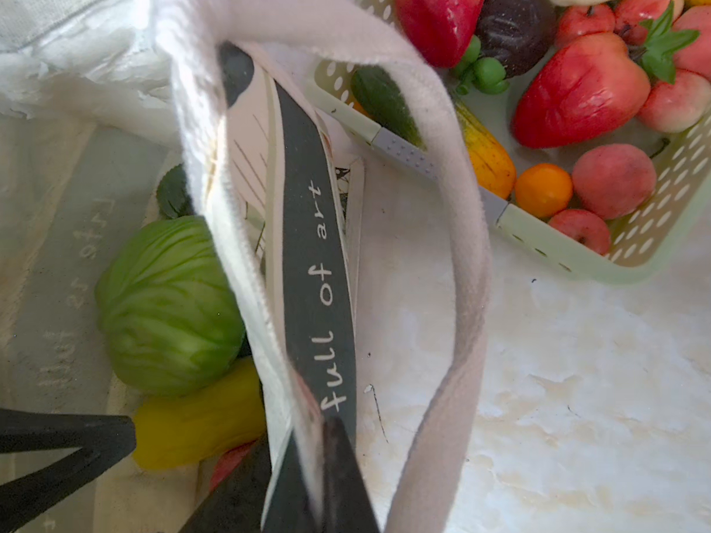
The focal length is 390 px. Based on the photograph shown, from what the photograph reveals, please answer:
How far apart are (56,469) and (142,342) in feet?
0.219

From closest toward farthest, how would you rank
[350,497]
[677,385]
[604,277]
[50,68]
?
[350,497], [50,68], [604,277], [677,385]

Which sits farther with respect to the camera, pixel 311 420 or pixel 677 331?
pixel 677 331

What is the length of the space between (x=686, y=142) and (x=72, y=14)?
309 millimetres

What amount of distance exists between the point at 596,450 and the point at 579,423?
0.015 m

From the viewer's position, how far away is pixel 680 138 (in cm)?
25.3

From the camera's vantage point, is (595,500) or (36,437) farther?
(595,500)

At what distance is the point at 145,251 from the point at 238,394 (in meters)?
0.100

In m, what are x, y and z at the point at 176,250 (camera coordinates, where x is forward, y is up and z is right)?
(0.209, 0.009, -0.100)

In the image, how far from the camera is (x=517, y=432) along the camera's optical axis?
0.266 meters

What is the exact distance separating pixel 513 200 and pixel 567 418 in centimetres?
12.9

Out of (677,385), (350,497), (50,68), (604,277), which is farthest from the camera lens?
(677,385)

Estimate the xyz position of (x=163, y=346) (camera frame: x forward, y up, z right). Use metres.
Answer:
(0.203, -0.038, -0.101)

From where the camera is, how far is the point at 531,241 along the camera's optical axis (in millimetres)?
201

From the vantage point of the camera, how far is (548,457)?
10.27 inches

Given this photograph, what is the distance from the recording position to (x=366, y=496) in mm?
75

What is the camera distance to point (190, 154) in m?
0.069

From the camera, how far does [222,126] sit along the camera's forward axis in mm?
68

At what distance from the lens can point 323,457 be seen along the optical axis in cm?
8.3

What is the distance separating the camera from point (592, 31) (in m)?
0.253

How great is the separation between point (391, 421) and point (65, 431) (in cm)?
19.7

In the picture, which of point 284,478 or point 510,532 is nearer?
point 284,478

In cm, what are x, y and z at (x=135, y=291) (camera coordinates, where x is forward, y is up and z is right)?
(20.4, -1.2, -11.9)
